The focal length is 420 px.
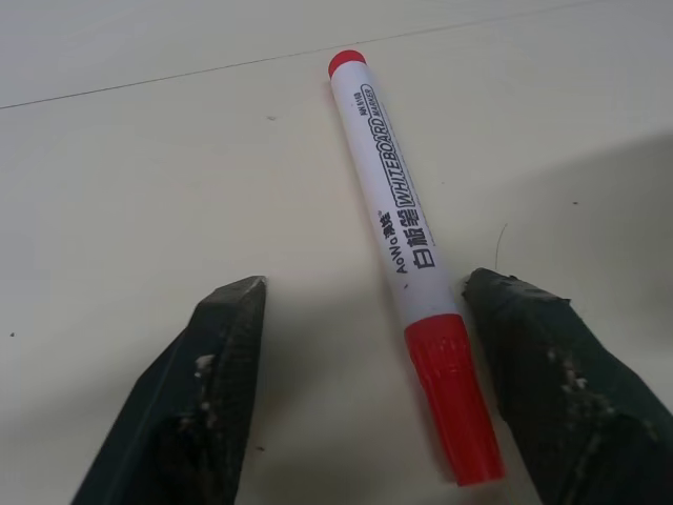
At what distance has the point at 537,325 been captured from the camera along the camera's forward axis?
2.79 inches

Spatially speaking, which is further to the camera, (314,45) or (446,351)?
(314,45)

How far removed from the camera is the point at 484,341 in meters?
0.093

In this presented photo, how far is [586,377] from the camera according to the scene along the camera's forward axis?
0.201ft

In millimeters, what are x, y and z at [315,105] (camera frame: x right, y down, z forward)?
(-7, -50, 139)

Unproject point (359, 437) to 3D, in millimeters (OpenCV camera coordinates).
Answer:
(5, 38, 85)

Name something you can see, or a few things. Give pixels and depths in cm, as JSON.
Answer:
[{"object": "red marker", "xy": [410, 264], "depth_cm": 9.6}]

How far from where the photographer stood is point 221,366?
0.066 meters

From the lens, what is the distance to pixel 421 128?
5.12 inches

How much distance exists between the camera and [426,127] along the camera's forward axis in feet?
0.428

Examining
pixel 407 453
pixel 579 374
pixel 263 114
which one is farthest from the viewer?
pixel 263 114

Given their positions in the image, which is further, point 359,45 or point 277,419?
point 359,45

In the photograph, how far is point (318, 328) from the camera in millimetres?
97

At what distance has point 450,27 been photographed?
0.540 ft

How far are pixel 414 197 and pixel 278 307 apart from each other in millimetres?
45

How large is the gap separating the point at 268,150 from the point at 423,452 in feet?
0.303

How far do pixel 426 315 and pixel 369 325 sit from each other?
0.048ft
